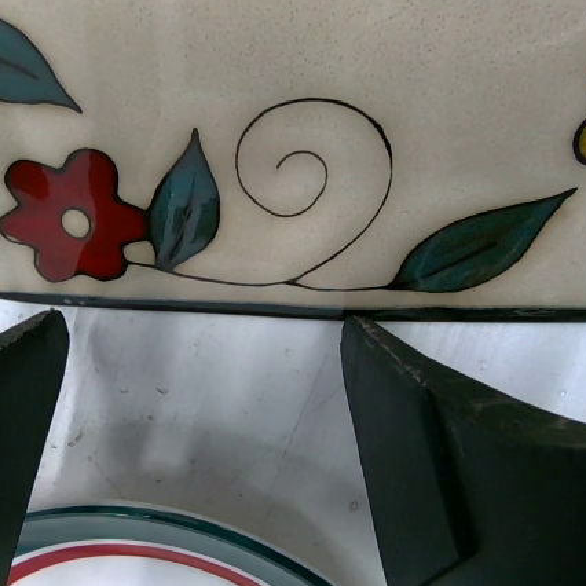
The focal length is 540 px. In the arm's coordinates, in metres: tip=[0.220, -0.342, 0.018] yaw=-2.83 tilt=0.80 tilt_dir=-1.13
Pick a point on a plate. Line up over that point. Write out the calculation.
Plate: pixel (95, 548)
Going straight down, the gripper lands at: (206, 320)
Offset right in the picture: about -0.033 m
Offset up in the picture: about -0.068 m
Picture right, in the arm's axes = (cos(yaw), sin(yaw)) = (cos(-2.83), sin(-2.83)) = (-0.952, -0.307)
Picture up, in the arm's axes = (-sin(yaw), cos(yaw)) = (0.307, -0.952)
Move = offset right * picture right + offset up * picture up = -0.033 * (-0.952, -0.307) + (-0.068) * (0.307, -0.952) = (0.011, 0.075) m
Goal = tip + move = (0.220, -0.342) + (0.011, 0.075) = (0.231, -0.267) m
Distance to move = sqrt(0.011^2 + 0.075^2) = 0.076 m
Lined up before the move (within 0.02 m)? 0.076 >= 0.02, so no
